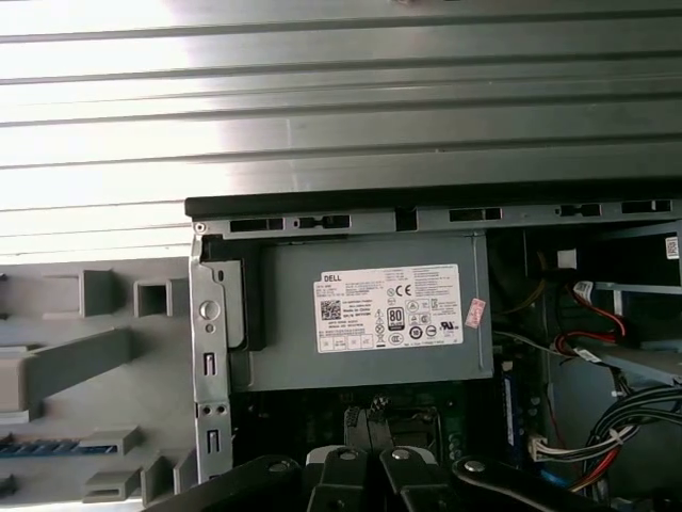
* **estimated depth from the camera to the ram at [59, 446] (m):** 0.354
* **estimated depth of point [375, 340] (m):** 0.223
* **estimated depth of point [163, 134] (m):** 0.381
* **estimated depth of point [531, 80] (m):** 0.388
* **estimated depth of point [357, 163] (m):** 0.384
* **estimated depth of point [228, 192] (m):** 0.381
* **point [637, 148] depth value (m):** 0.387
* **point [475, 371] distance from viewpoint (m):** 0.224
